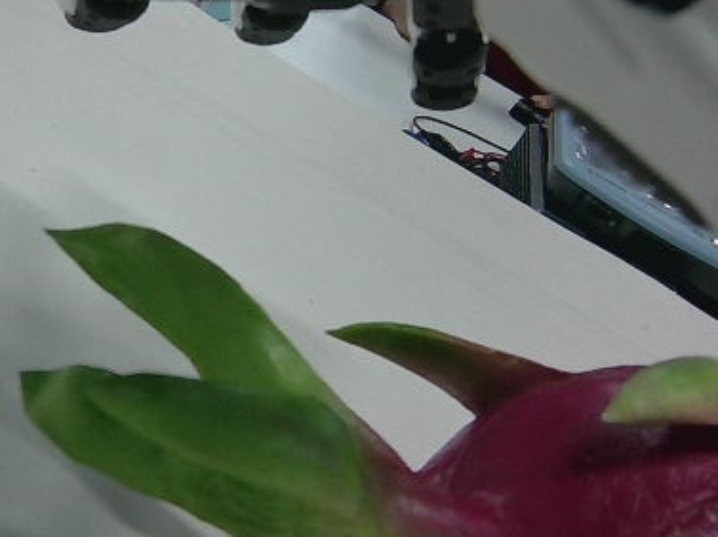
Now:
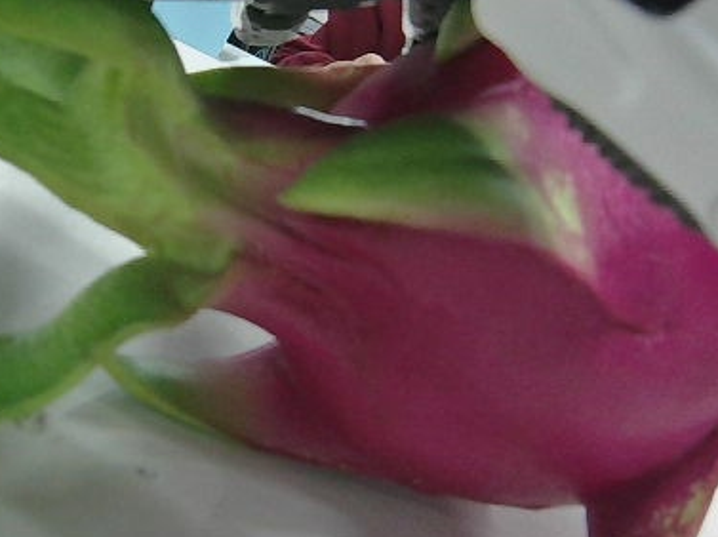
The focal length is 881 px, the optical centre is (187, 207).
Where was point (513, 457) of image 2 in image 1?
out of view
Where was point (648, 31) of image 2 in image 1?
moved
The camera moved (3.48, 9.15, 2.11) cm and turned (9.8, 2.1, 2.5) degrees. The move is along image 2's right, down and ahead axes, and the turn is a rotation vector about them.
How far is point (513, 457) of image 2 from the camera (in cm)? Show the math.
In image 1: out of view, so can't triangulate
Depth: about 14.9 cm
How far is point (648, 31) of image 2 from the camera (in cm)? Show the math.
In image 1: it moved, so can't triangulate
Depth: about 8.0 cm
